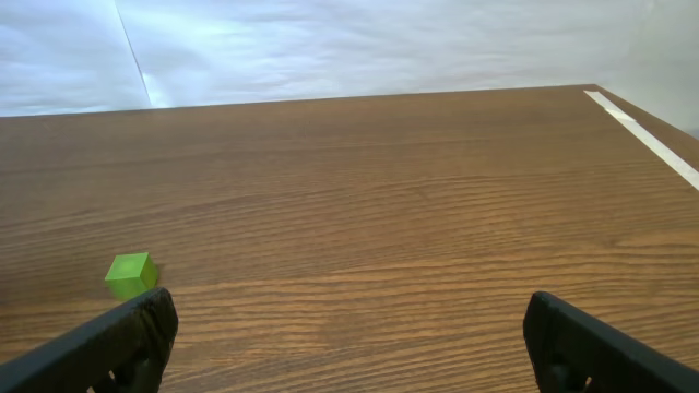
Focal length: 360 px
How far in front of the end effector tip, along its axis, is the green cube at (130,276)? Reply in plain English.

Ignoring sideways offset, the green cube at (130,276) is ahead of the fingertips along the gripper's axis by 14.6cm.

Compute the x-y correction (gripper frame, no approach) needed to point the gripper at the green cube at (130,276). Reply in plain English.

The sideways and vertical offset from the gripper's axis to the green cube at (130,276) is 17.8cm left and 11.5cm down.

